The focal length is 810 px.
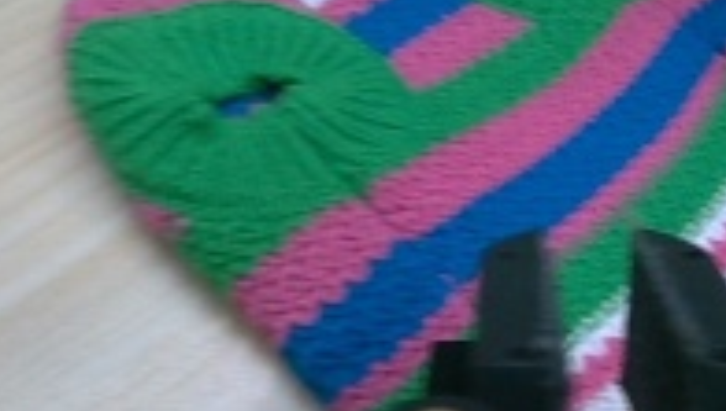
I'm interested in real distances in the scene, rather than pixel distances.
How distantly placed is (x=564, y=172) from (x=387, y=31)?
0.177 ft

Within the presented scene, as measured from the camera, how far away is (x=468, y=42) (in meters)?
0.19

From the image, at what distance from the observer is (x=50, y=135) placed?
6.76 inches

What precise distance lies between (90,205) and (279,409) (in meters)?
0.05

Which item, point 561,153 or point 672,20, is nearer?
point 561,153

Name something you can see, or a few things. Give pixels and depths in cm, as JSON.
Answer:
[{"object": "knit", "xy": [568, 138], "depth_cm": 17.5}]

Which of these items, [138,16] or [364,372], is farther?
[138,16]

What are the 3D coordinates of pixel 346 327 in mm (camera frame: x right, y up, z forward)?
(-2, -22, 145)

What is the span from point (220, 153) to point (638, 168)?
8.8 centimetres

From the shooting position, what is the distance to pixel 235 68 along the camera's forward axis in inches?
7.02

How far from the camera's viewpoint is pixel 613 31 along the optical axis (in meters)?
0.20

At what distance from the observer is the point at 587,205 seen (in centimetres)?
16.5

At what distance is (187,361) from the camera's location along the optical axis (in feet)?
0.48

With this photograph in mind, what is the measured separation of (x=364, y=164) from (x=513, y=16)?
62 millimetres

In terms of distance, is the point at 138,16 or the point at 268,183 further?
the point at 138,16

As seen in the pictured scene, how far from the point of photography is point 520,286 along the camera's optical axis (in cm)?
8.9

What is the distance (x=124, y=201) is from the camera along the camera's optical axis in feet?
0.54

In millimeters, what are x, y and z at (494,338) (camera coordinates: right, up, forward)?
(13, -13, 79)
